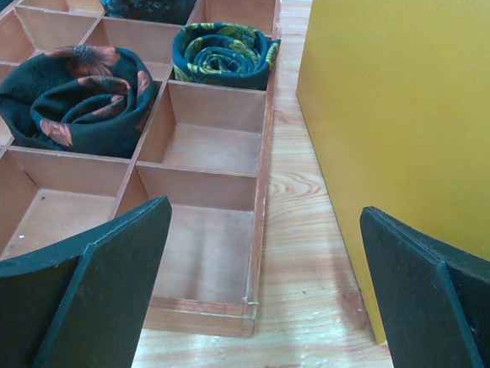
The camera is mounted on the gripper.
lateral correction for the brown divided tray near 202,153 = left
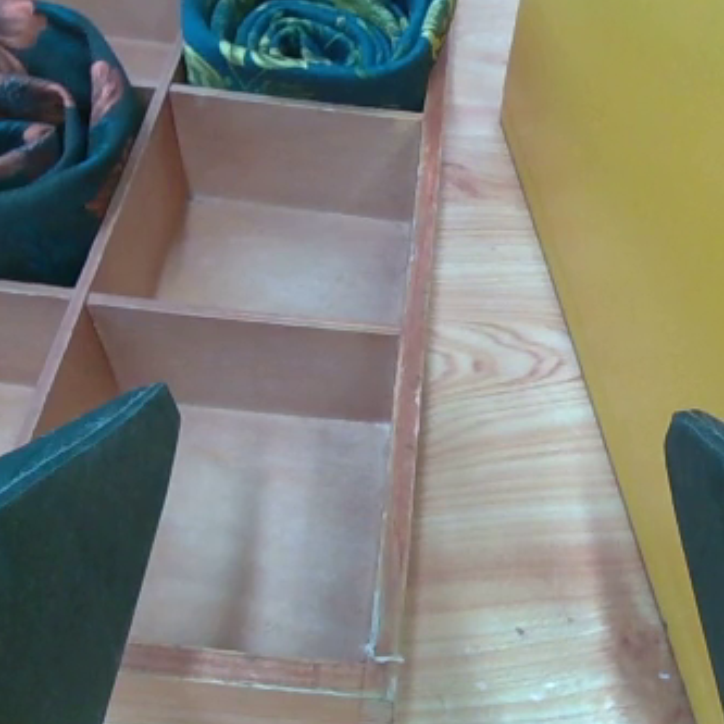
lateral correction for the brown divided tray near 259,272 = left
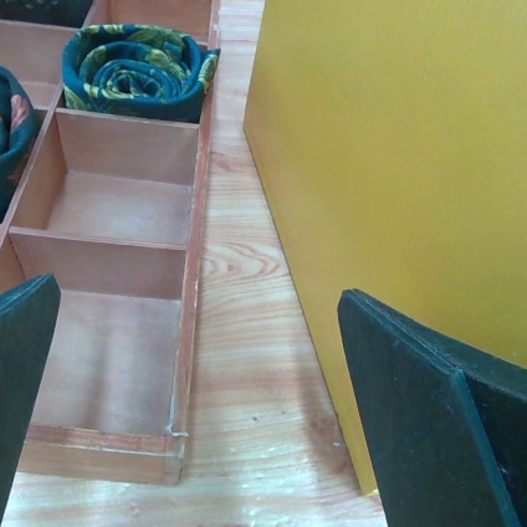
lateral correction for the brown divided tray near 106,215 = left
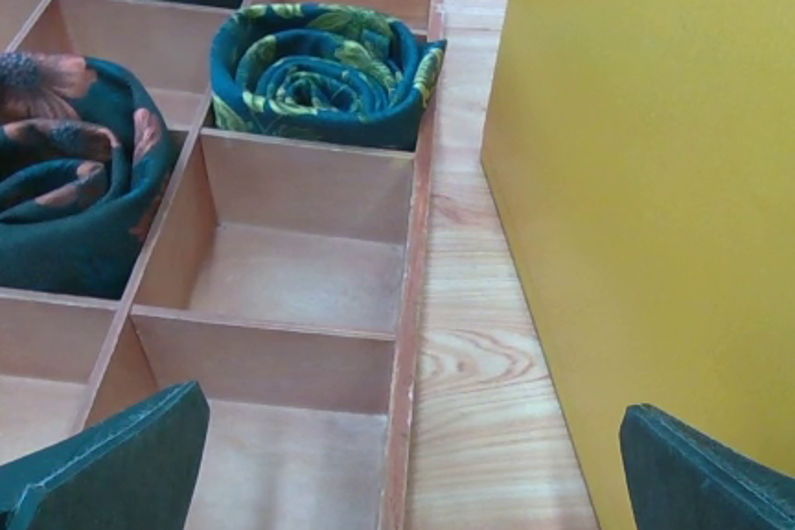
lateral correction for the brown divided tray near 276,286 = left
